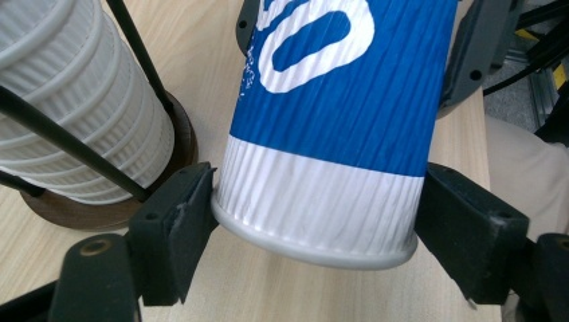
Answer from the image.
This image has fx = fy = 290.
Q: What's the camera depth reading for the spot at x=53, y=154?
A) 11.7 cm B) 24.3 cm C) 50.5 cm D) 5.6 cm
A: A)
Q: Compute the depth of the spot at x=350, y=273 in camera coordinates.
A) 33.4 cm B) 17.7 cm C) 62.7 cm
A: B)
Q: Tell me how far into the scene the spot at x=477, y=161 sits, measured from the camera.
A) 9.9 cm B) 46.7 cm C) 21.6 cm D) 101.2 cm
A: C)
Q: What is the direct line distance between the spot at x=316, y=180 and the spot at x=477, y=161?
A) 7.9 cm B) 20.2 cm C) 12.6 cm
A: B)
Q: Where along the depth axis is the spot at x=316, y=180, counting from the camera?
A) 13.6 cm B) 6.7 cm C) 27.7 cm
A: B)
